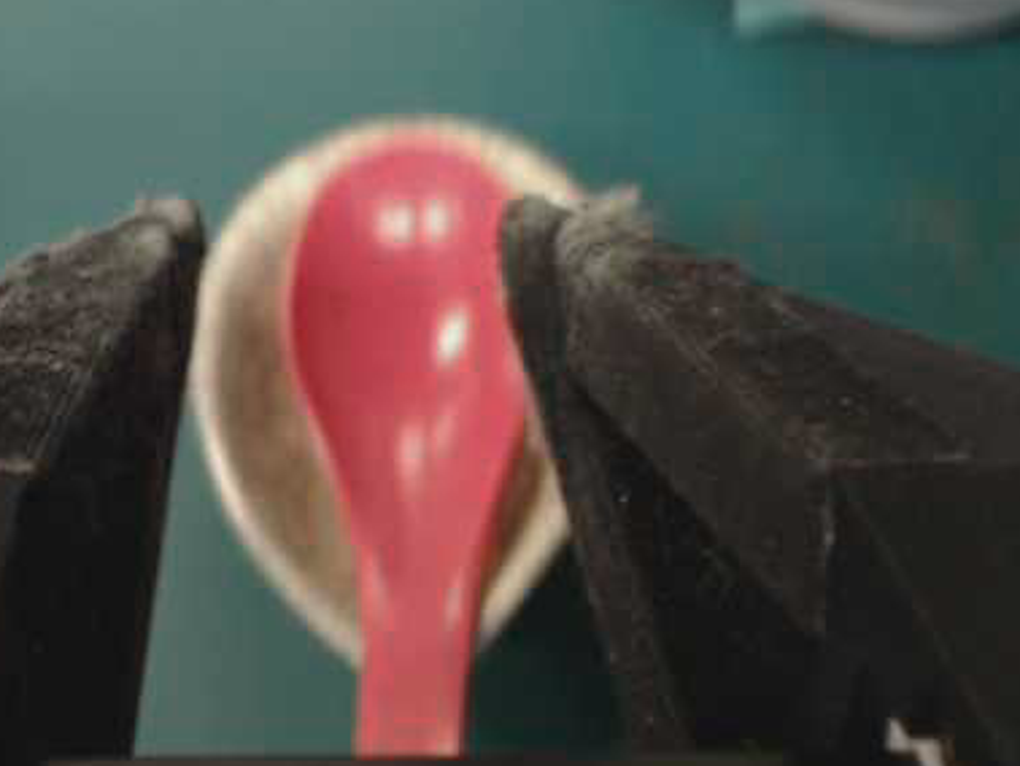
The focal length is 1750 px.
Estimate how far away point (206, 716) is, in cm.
24.6
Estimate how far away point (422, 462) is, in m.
0.237
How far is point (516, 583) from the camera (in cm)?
22.3
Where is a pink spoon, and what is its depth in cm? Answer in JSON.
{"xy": [400, 333], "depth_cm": 25.0}
